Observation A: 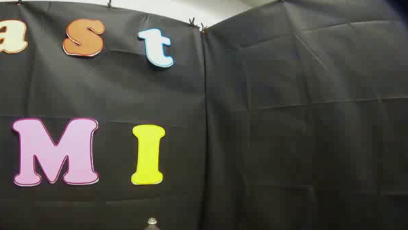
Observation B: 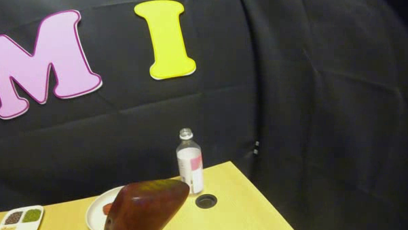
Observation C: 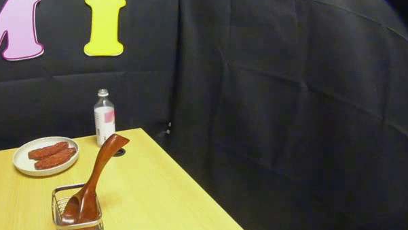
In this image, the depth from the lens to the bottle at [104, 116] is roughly 572 mm.
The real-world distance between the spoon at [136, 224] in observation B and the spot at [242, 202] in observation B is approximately 489 mm.
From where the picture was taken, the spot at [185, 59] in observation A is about 1372 mm away.
